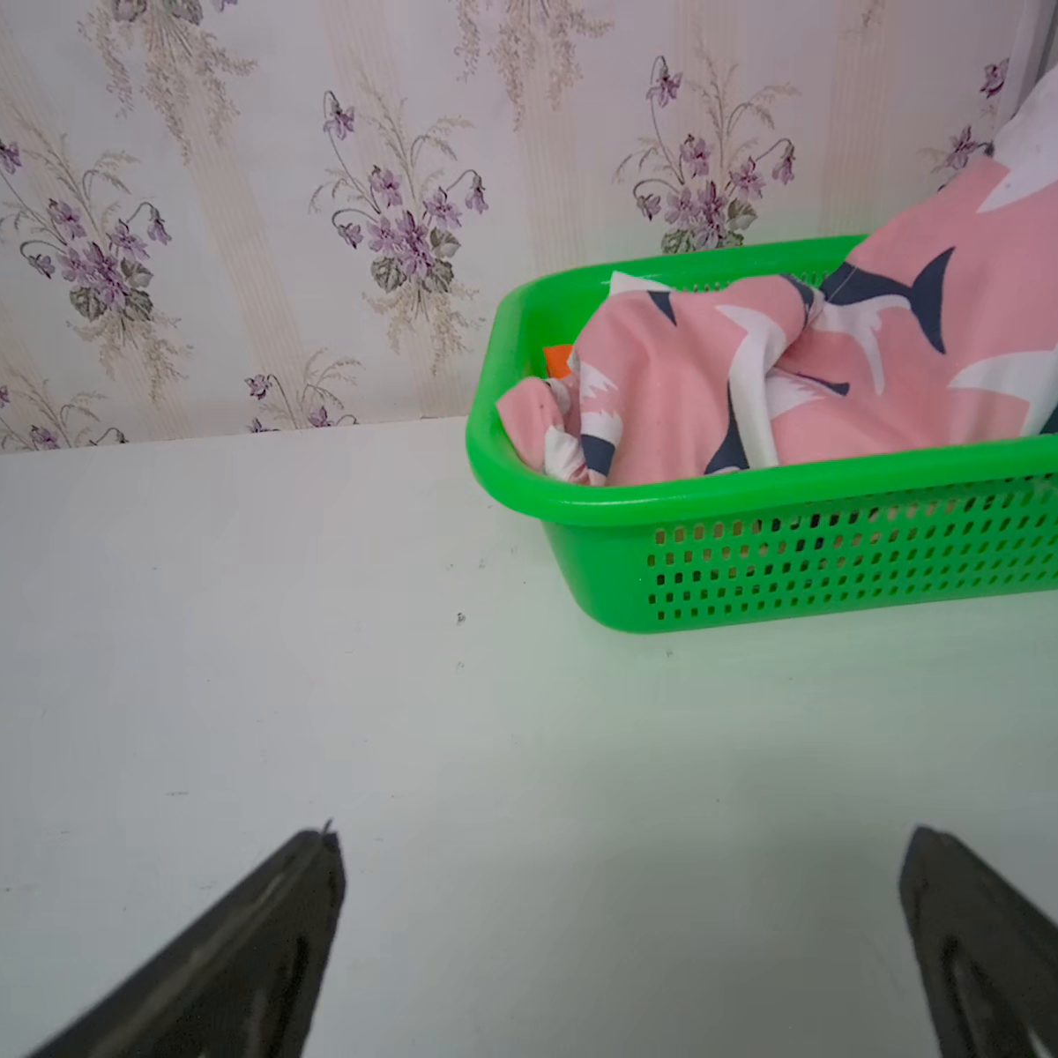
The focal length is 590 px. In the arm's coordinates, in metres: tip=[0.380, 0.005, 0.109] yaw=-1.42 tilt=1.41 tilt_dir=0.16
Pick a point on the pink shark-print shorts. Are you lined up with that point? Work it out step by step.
Pink shark-print shorts: pixel (1044, 301)
Going straight down, the gripper lands: below the image
Offset right in the image ≈ 0.174 m
Offset up in the image ≈ 0.192 m
Image right, in the arm's axes = (cos(yaw), sin(yaw)) = (cos(-1.42), sin(-1.42)) = (0.150, -0.989)
Image up, in the arm's axes = (-sin(yaw), cos(yaw)) = (0.989, 0.150)
Move = offset right × image right + offset up × image up = 0.174 × (0.150, -0.989) + 0.192 × (0.989, 0.150) = (0.216, -0.143) m
Target = tip + move = (0.380, 0.005) + (0.216, -0.143) = (0.596, -0.138) m
Distance to move = √(0.216² + (-0.143)²) = 0.259 m
Lined up (within 0.02 m)? 0.259 ≥ 0.02, so no
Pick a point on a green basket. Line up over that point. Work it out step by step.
Green basket: pixel (951, 557)
Going straight down, the gripper lands: below the image
Offset right in the image ≈ 0.140 m
Offset up in the image ≈ 0.150 m
Image right, in the arm's axes = (cos(yaw), sin(yaw)) = (cos(-1.42), sin(-1.42)) = (0.150, -0.989)
Image up, in the arm's axes = (-sin(yaw), cos(yaw)) = (0.989, 0.150)
Move = offset right × image right + offset up × image up = 0.140 × (0.150, -0.989) + 0.150 × (0.989, 0.150) = (0.169, -0.116) m
Target = tip + move = (0.380, 0.005) + (0.169, -0.116) = (0.549, -0.111) m
Distance to move = √(0.169² + (-0.116)²) = 0.205 m
Lined up to begin with (within 0.02 m)? 0.205 ≥ 0.02, so no
